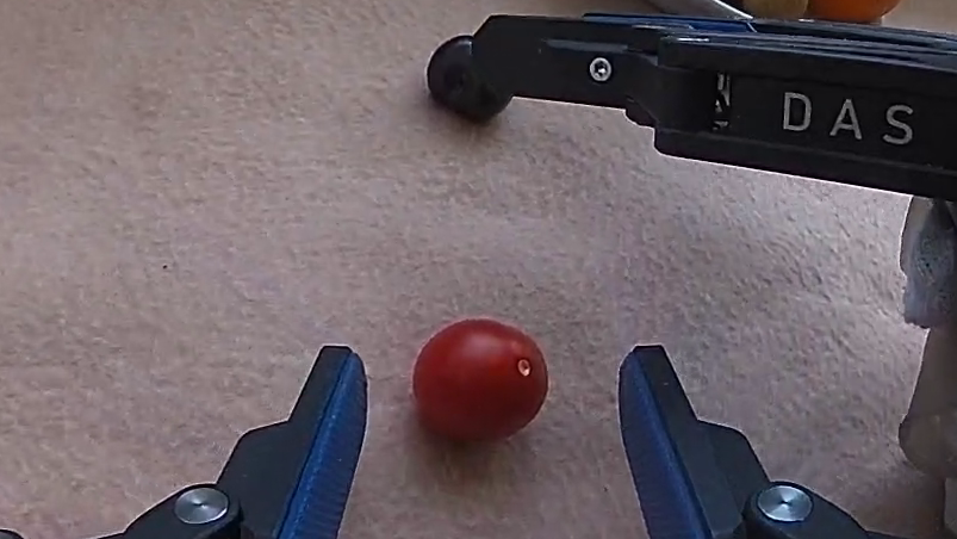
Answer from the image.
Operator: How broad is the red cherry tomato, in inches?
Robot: ~1.0 inches.
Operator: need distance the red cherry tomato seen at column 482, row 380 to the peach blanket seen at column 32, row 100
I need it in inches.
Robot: ~5.3 inches.
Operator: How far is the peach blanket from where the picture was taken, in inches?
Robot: ~6.4 inches.
